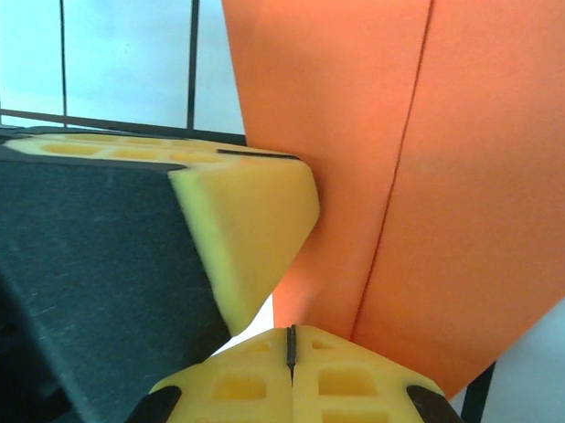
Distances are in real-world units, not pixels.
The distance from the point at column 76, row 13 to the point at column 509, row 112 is 18.2 centimeters.
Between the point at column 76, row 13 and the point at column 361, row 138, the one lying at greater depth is the point at column 76, row 13.
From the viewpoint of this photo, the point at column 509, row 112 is 6.8 centimeters away.
